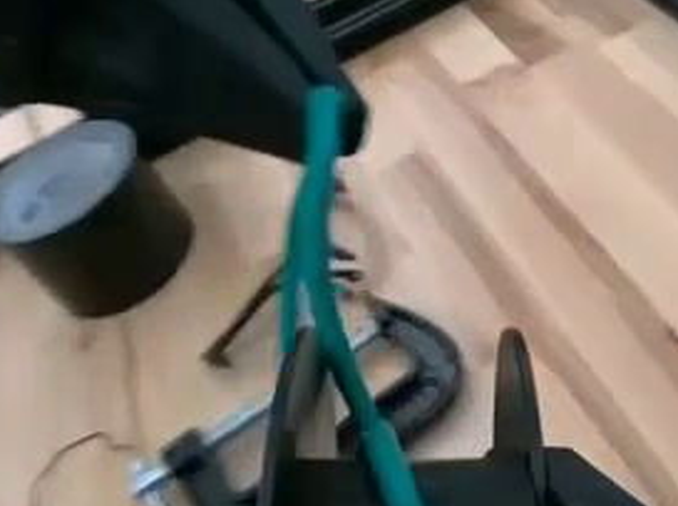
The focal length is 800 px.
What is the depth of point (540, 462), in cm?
9.5
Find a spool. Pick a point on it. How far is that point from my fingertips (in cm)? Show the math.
Where the fingertips would meet: at (529, 492), depth ≈ 10.9 cm
Spool: at (83, 212), depth ≈ 45.9 cm
Ahead = object depth - fingertip depth = 45.9 - 10.9 = 35.0 cm
Right of the fingertips ≈ -22.3 cm
Down from the fingertips ≈ -10.1 cm
Straight-line distance = √(ahead² + right² + down²) = √(35.0² + (-22.3)² + (-10.1)²) = 42.7 cm
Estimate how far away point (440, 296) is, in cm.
44.3
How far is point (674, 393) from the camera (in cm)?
36.7
